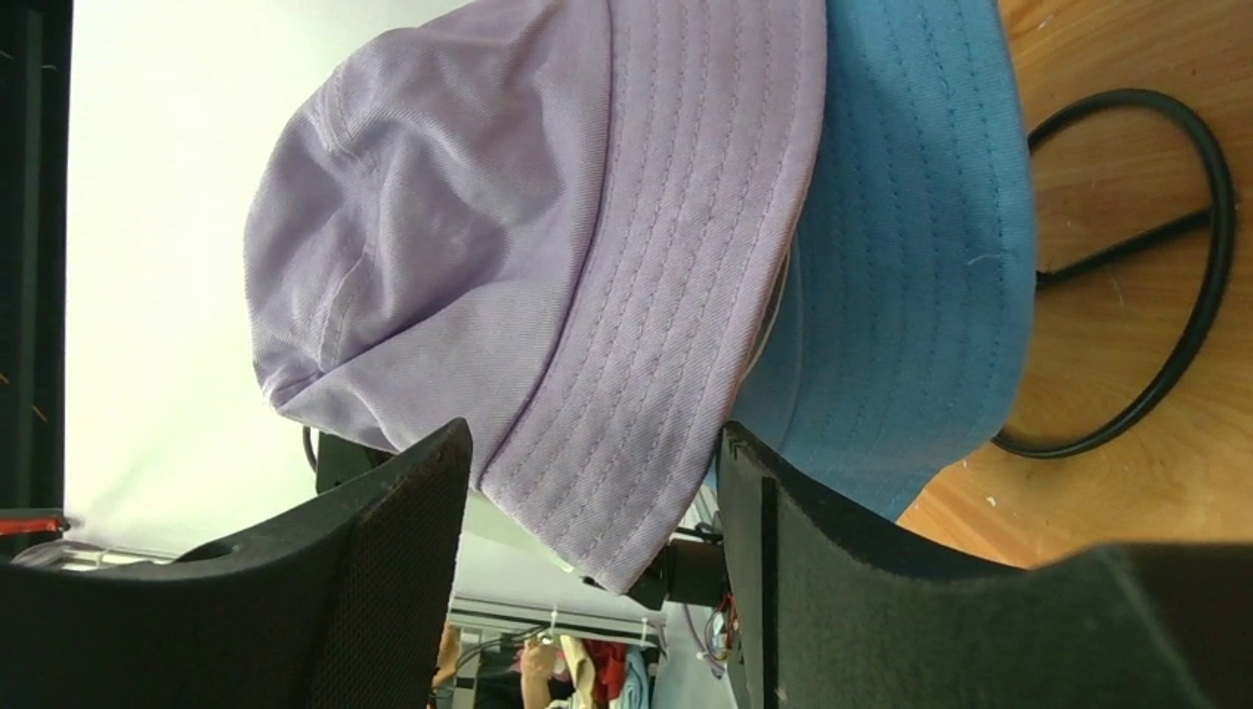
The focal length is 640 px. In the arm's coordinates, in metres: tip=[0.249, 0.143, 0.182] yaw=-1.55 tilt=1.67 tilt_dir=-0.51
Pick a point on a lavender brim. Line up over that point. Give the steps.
Lavender brim: pixel (650, 340)
Spot straight below the gripper: right of the picture
Offset right in the picture ≈ 0.025 m, after correcting for the viewing angle (in raw pixels, the point is left of the landing spot)
Offset up in the picture ≈ 0.002 m
Picture right, in the arm's axes = (cos(yaw), sin(yaw)) = (cos(-1.55), sin(-1.55)) = (0.021, -1.000)
Picture up, in the arm's axes = (-sin(yaw), cos(yaw)) = (1.000, 0.021)
Move = offset right · picture right + offset up · picture up = 0.025 · (0.021, -1.000) + 0.002 · (1.000, 0.021) = (0.003, -0.025) m
New position = tip + move = (0.249, 0.143) + (0.003, -0.025) = (0.252, 0.118) m
Distance to move = √(0.003² + (-0.025)²) = 0.025 m
Already lined up (within 0.02 m)? 0.025 ≥ 0.02, so no
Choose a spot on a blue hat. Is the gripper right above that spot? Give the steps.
Blue hat: pixel (902, 268)
Spot straight below the gripper: right of the picture
Offset right in the picture ≈ 0.050 m, after correcting for the viewing angle (in raw pixels, the point is left of the landing spot)
Offset up in the picture ≈ 0.012 m
Picture right, in the arm's axes = (cos(yaw), sin(yaw)) = (cos(-1.55), sin(-1.55)) = (0.021, -1.000)
Picture up, in the arm's axes = (-sin(yaw), cos(yaw)) = (1.000, 0.021)
Move = offset right · picture right + offset up · picture up = 0.050 · (0.021, -1.000) + 0.012 · (1.000, 0.021) = (0.013, -0.050) m
New position = tip + move = (0.249, 0.143) + (0.013, -0.050) = (0.262, 0.093) m
Distance to move = √(0.013² + (-0.050)²) = 0.052 m
Lined up (within 0.02 m)? 0.052 ≥ 0.02, so no
